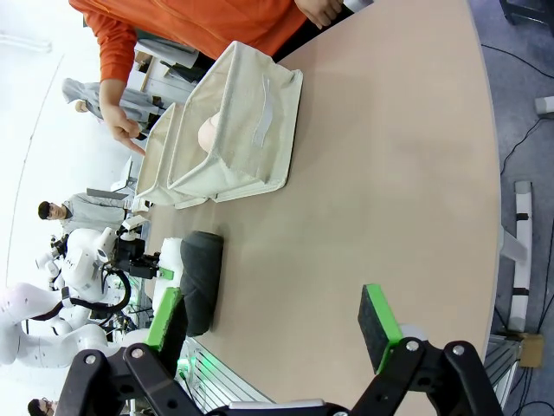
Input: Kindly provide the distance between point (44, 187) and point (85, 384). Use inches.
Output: 225 inches.
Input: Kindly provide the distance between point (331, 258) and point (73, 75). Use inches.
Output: 242 inches.
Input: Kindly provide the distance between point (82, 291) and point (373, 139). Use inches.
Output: 30 inches.
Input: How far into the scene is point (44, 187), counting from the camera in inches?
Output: 167 inches.
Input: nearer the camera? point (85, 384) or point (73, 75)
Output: Point (85, 384).
